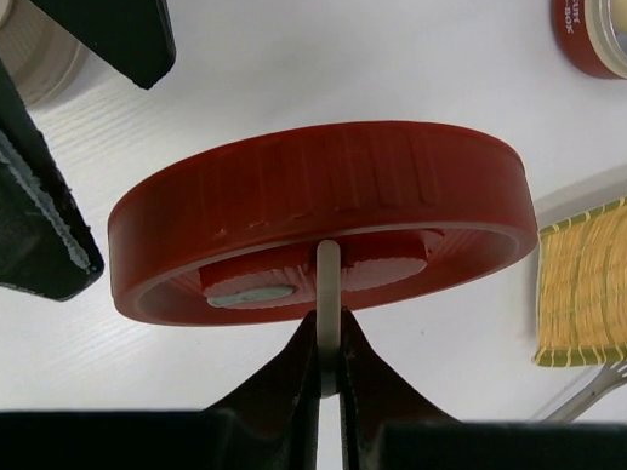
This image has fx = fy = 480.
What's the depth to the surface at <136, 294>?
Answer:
10.7 centimeters
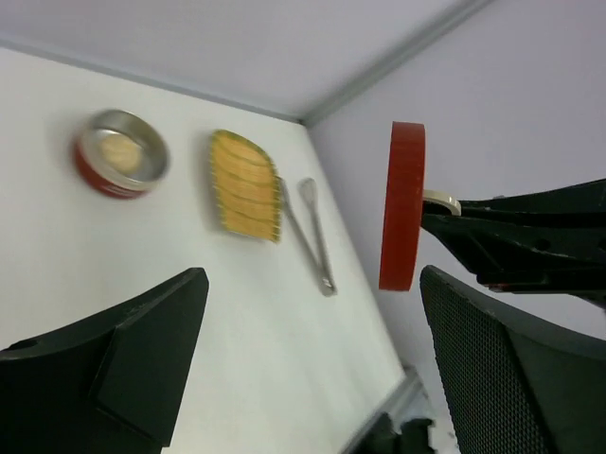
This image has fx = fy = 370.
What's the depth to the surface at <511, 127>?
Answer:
77.9 centimeters
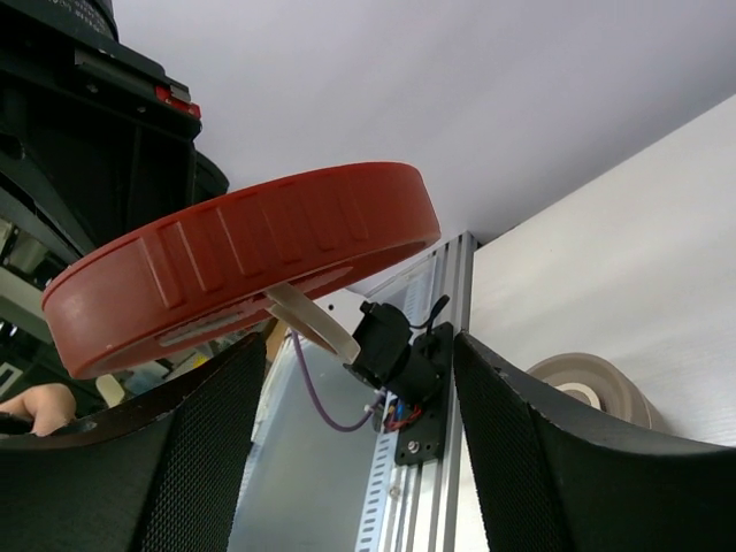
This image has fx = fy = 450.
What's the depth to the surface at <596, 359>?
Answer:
34.1 centimeters
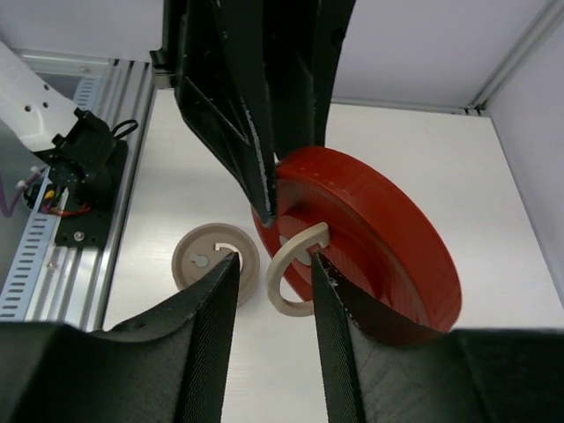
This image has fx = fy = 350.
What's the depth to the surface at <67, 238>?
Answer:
49.8 centimeters
